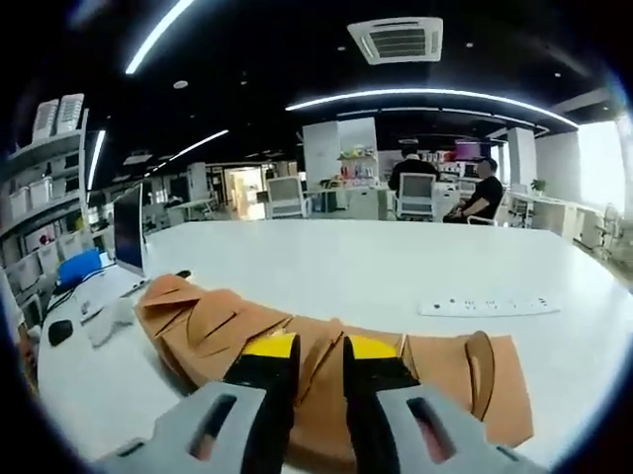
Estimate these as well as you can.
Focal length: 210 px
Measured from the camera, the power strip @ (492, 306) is 0.8 ft away.
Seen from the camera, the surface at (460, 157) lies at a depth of 7.6 ft.
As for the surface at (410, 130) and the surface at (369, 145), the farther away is the surface at (410, 130).
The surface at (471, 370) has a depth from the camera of 0.3 ft.
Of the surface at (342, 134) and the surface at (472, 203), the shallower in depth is the surface at (472, 203).
